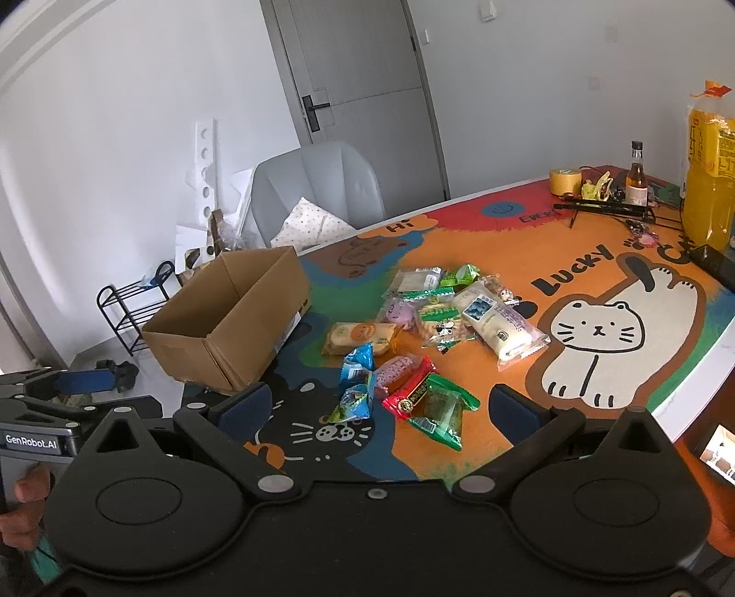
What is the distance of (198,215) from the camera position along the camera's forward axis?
182.9cm

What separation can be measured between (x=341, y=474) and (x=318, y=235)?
1.031 meters

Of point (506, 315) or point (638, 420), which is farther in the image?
point (506, 315)

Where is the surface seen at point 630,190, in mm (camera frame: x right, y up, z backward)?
(528, 235, -545)

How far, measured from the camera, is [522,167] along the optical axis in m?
1.403

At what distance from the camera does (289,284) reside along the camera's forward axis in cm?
46.1

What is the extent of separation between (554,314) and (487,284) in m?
0.099

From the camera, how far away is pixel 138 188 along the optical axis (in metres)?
1.681

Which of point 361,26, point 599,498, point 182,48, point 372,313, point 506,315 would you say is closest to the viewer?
point 599,498

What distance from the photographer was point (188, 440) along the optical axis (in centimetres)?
7.1

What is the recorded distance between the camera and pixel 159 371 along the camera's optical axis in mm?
1782

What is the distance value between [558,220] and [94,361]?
3.067 m

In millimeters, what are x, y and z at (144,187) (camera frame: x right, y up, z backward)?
(-1455, 724, -1696)

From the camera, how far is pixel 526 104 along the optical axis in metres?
1.165

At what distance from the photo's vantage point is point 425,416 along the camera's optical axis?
28.8cm

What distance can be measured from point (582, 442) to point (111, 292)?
2.705 metres

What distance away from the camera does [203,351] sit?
33.7cm

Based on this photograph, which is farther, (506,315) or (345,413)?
(506,315)

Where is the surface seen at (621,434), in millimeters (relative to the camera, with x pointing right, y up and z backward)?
(59, -32, -64)

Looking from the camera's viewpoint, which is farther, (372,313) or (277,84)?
(277,84)

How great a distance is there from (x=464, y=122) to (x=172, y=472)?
6.687ft

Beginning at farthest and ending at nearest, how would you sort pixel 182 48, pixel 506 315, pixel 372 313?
pixel 182 48 > pixel 372 313 > pixel 506 315

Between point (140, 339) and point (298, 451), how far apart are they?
2.443 m
